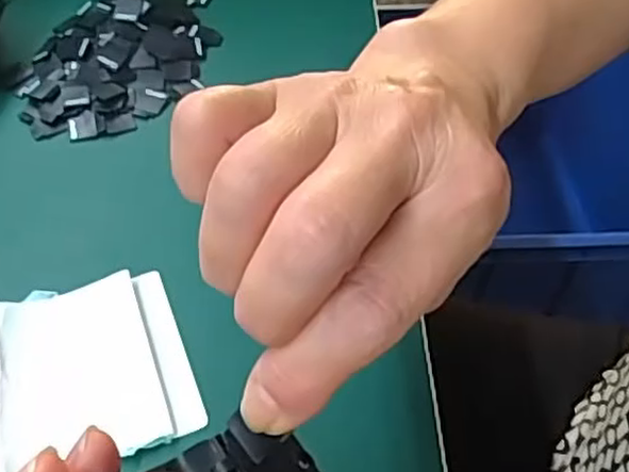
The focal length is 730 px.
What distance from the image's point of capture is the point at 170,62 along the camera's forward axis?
0.37 meters

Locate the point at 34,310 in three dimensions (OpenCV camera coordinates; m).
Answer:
(-0.110, 0.028, 0.279)

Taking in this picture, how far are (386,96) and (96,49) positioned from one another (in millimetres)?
238

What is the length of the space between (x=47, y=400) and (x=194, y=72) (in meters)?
0.18

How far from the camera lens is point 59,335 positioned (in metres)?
0.27

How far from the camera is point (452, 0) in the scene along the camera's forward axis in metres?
0.27

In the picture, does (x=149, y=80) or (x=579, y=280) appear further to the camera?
(x=579, y=280)

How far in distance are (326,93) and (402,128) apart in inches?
0.88

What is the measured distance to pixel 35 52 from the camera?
1.233ft

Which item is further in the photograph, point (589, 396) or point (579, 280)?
point (579, 280)

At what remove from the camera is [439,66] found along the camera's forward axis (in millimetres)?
230

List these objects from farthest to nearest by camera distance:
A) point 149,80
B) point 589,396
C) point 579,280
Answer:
1. point 579,280
2. point 589,396
3. point 149,80

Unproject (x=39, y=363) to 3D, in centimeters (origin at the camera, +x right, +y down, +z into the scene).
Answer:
(-10.2, 4.6, 26.7)

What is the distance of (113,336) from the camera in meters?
0.28

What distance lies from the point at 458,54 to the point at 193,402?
15.1 centimetres

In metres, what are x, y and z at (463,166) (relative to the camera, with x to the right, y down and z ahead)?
(0.034, -0.017, 0.172)

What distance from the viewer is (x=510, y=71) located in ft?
0.81

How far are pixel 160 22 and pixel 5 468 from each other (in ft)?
0.78

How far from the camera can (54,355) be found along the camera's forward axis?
0.27 metres

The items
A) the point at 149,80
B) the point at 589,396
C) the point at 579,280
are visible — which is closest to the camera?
the point at 149,80

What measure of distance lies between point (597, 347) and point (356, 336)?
1.399 ft

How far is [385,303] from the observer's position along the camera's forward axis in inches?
6.41
